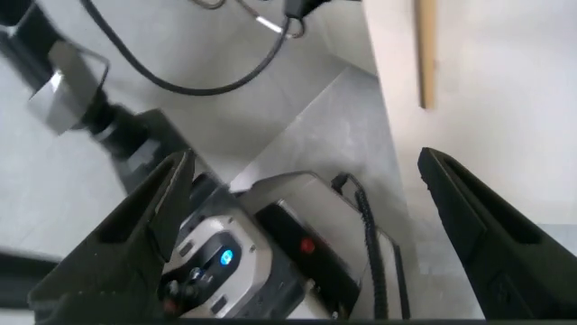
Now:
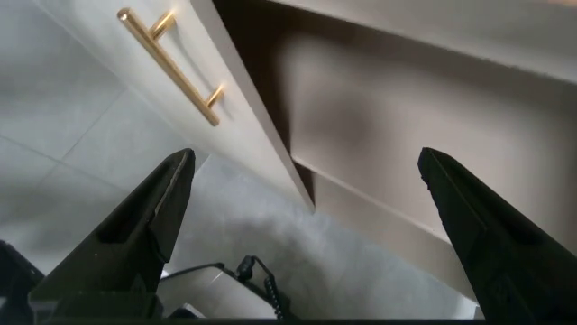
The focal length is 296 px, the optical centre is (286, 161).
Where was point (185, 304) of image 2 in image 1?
[279, 200]
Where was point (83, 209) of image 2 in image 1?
[206, 110]
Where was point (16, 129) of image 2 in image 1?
[175, 23]
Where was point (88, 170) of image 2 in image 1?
[216, 74]
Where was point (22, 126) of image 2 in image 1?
[179, 22]
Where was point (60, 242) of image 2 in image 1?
[187, 133]
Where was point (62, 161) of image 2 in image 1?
[199, 60]
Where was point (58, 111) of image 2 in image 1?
[204, 14]
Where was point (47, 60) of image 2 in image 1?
out of view
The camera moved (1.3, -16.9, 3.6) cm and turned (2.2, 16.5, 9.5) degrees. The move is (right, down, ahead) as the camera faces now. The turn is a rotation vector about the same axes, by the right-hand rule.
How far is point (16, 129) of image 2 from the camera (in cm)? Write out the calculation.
Match in image 1: (175, 23)
Lens distortion: small
With the camera's turn undone = (175, 23) rotated by (-2.2, -16.5, -9.5) degrees = (40, 44)
Parallax in y = 44 - 129 = -85 px
Pixels from centre = 44 - 161 = -117 px
Depth = (focal length * move down - pixels from centre * move ahead) / parallax = (296 * (-16.9) - (-117) * 3.6) / (-85) = (-5002.4 - (-421.2)) / (-85) = -4581.2 / (-85) = 53.9 cm
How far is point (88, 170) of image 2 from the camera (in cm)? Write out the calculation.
Match in image 1: (216, 74)
Lens distortion: small
With the camera's turn undone = (216, 74) rotated by (-2.2, -16.5, -9.5) degrees = (103, 98)
Parallax in y = 98 - 170 = -72 px
Pixels from centre = 98 - 161 = -63 px
Depth = (focal length * move down - pixels from centre * move ahead) / parallax = (296 * (-16.9) - (-63) * 3.6) / (-72) = (-5002.4 - (-226.8)) / (-72) = -4775.6 / (-72) = 66.3 cm
